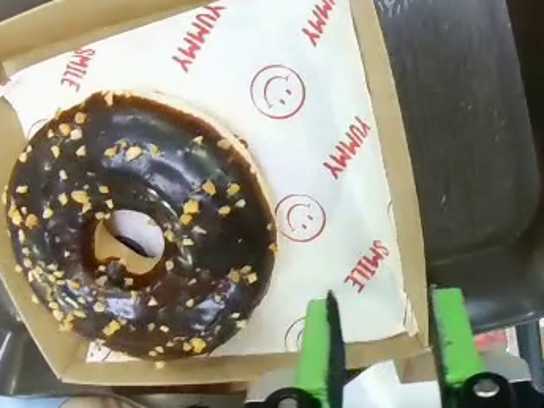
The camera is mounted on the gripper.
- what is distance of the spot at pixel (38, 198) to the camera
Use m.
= 0.173
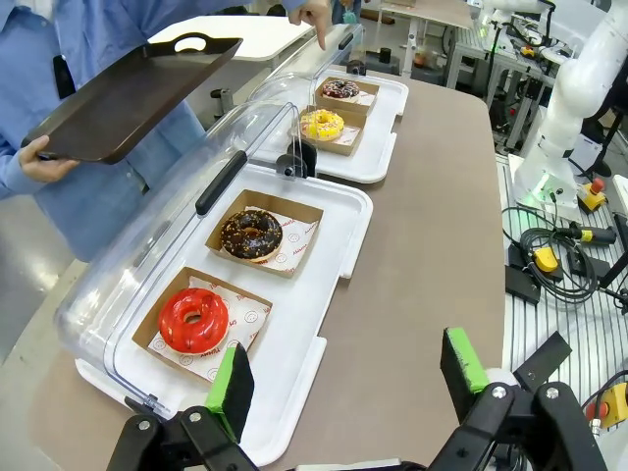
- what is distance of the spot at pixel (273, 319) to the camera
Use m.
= 0.461
